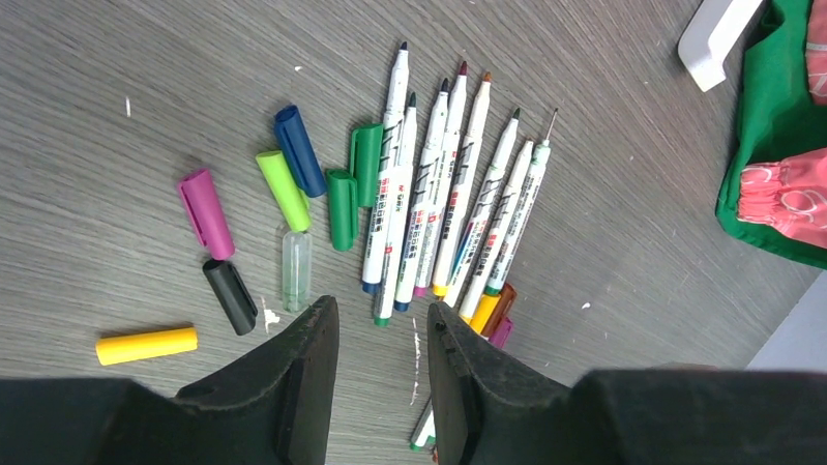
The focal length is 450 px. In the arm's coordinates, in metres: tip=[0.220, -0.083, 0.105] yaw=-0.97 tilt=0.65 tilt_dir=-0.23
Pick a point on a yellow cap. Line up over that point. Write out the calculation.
Yellow cap: pixel (118, 349)
Where the gripper would land: (297, 222)
Offset right in the picture: about -0.087 m
Offset up in the picture: about -0.046 m
Picture right, in the arm's axes = (cos(yaw), sin(yaw)) = (cos(-0.97), sin(-0.97)) = (0.565, -0.825)
Picture up, in the arm's axes = (-sin(yaw), cos(yaw)) = (0.825, 0.565)
Move = offset right * picture right + offset up * picture up = -0.087 * (0.565, -0.825) + (-0.046) * (0.825, 0.565) = (-0.087, 0.046) m
Goal = tip + move = (0.220, -0.083) + (-0.087, 0.046) = (0.133, -0.037) m
Length of the move = sqrt((-0.087)^2 + 0.046^2) = 0.098 m
Lined up to begin with (within 0.02 m)? 0.098 >= 0.02, so no
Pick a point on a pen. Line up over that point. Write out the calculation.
Pen: pixel (377, 235)
Where the gripper would land: (297, 222)
Offset right in the picture: about 0.043 m
Offset up in the picture: about -0.016 m
Picture right, in the arm's axes = (cos(yaw), sin(yaw)) = (cos(-0.97), sin(-0.97)) = (0.565, -0.825)
Picture up, in the arm's axes = (-sin(yaw), cos(yaw)) = (0.825, 0.565)
Move = offset right * picture right + offset up * picture up = 0.043 * (0.565, -0.825) + (-0.016) * (0.825, 0.565) = (0.011, -0.045) m
Goal = tip + move = (0.220, -0.083) + (0.011, -0.045) = (0.231, -0.128) m
Length of the move = sqrt(0.011^2 + (-0.045)^2) = 0.046 m
Lined up to begin with (within 0.02 m)? 0.046 >= 0.02, so no
